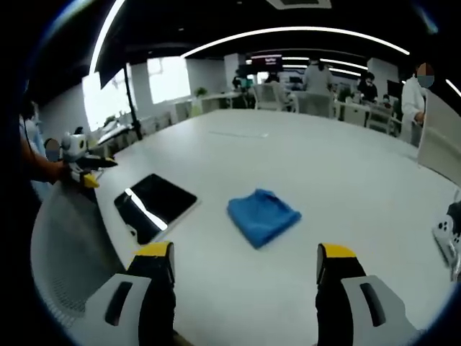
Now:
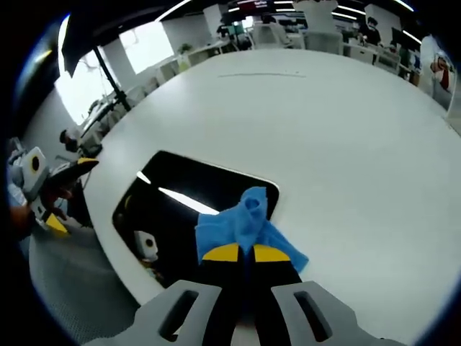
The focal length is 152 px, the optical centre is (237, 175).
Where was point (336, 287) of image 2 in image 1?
[206, 252]
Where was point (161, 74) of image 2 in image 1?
[175, 111]
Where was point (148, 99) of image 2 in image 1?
[157, 136]
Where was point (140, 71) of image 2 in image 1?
[158, 102]
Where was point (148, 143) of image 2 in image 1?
[146, 169]
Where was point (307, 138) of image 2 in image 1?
[229, 180]
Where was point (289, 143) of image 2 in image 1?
[217, 181]
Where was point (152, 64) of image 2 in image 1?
[169, 99]
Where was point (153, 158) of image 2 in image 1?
[146, 178]
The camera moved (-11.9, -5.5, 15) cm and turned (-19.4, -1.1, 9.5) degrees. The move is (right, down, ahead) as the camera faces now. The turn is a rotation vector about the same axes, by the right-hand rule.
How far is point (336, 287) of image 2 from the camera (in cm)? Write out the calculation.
Match in image 1: (206, 252)
Lens distortion: too large to triangulate
Depth ≈ 8.7 cm
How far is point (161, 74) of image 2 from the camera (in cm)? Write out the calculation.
Match in image 1: (175, 111)
Lens distortion: too large to triangulate
Depth ≈ 323.2 cm
